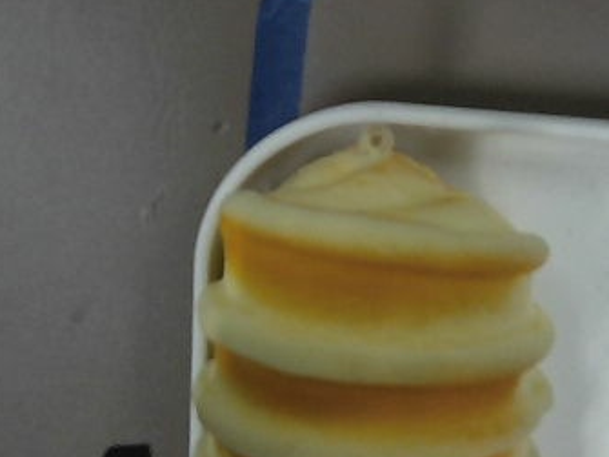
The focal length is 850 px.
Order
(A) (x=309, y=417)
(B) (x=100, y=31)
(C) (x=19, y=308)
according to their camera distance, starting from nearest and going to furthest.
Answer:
(A) (x=309, y=417) < (B) (x=100, y=31) < (C) (x=19, y=308)

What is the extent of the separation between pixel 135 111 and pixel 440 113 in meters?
0.06

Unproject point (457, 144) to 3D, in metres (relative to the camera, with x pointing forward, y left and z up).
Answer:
(0.160, -0.029, 0.016)

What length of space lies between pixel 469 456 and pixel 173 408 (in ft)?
0.25

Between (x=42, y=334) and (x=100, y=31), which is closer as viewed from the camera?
(x=100, y=31)

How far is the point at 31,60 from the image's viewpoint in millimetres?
164

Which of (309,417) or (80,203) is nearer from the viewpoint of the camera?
(309,417)

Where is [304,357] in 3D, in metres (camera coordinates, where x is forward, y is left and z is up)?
(0.136, 0.000, -0.020)

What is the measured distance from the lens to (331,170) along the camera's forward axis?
0.485 ft

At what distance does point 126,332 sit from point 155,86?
0.178 ft

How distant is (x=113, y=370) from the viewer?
0.19 meters

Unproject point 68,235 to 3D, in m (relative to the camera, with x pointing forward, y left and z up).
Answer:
(0.177, 0.049, -0.001)

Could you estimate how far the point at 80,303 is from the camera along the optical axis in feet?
0.60

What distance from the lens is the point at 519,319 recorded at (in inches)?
5.58

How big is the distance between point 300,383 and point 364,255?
2.3cm

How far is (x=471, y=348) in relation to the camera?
13.6 centimetres

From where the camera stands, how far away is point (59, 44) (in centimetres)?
16.3

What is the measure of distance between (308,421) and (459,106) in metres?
0.07

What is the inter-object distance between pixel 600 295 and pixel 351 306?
64 mm

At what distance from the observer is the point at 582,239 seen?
167mm

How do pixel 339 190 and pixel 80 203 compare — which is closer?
pixel 339 190

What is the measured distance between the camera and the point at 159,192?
0.566 feet

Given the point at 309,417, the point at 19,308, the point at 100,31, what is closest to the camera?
the point at 309,417
